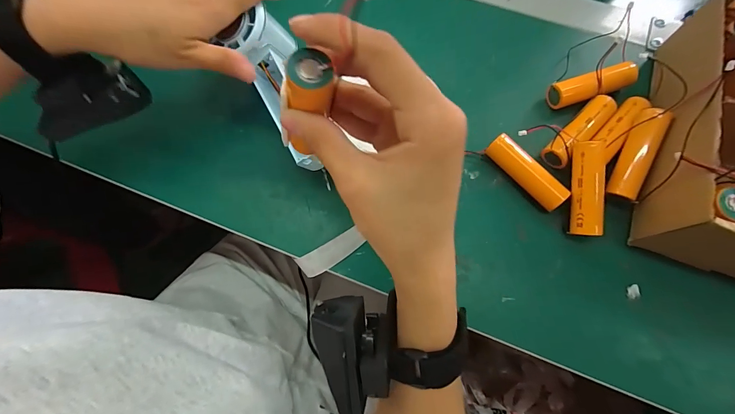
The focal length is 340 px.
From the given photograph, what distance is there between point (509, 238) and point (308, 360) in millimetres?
246

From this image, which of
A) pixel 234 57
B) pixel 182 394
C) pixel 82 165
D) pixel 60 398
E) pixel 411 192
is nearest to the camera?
pixel 411 192

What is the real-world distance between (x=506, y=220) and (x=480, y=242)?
0.029 metres

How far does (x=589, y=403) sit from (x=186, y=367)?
0.836 m

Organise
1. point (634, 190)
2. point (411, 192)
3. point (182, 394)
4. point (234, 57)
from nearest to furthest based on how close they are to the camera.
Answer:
point (411, 192)
point (182, 394)
point (234, 57)
point (634, 190)

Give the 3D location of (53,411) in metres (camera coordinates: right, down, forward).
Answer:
(-0.156, 0.102, 0.168)

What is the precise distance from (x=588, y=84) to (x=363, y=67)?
0.251 meters

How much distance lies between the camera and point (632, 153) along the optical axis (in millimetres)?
266

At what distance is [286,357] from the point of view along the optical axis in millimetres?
350

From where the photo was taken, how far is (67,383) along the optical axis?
0.576 ft

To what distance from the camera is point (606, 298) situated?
0.862 ft

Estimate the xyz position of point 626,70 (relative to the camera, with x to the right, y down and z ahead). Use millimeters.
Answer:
(225, -118, 294)

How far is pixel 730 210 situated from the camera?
0.206m

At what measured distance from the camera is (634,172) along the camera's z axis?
0.265m

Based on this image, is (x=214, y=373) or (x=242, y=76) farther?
(x=242, y=76)

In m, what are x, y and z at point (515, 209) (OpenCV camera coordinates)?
(0.123, 0.002, 0.282)

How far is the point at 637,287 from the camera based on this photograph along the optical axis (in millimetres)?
262

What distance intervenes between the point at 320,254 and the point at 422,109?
169mm

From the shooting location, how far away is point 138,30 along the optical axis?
0.216 m

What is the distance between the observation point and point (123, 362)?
0.640 feet

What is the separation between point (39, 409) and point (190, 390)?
6.9cm

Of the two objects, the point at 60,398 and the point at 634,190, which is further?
the point at 634,190

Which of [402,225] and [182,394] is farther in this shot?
[182,394]
